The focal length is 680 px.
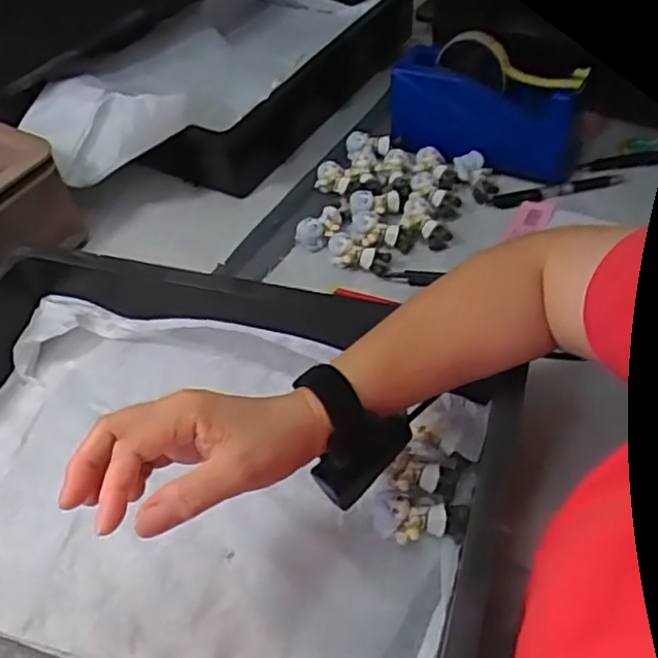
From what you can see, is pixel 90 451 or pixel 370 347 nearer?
pixel 90 451

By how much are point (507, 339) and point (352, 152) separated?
1.068 feet

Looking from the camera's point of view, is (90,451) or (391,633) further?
(391,633)

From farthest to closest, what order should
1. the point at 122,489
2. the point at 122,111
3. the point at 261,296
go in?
the point at 122,111
the point at 261,296
the point at 122,489

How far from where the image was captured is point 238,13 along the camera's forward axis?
0.733 meters

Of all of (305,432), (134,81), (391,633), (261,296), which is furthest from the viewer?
(134,81)

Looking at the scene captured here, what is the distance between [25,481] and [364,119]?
49.1 cm

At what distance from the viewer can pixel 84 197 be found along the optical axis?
2.211 ft

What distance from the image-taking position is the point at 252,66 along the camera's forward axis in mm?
777

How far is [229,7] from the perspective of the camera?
719 millimetres

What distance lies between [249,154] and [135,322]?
0.204 metres

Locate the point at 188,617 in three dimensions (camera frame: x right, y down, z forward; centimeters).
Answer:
(-9.2, 18.8, 44.4)

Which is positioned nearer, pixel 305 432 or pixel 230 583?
pixel 305 432

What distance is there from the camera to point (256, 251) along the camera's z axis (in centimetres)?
65.8

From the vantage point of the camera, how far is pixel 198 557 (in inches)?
18.49

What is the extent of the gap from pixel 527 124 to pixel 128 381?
1.361ft

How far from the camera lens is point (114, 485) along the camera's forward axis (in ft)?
1.124

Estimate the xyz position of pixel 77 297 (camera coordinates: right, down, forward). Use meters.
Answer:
(-0.216, -0.027, 0.585)

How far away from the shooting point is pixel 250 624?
0.440 metres

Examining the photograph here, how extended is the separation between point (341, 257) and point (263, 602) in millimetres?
300

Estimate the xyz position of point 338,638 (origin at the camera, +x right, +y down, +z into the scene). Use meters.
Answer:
(0.006, 0.195, 0.429)

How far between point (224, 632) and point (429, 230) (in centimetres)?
37.1

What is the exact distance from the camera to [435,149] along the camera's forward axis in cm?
64.1
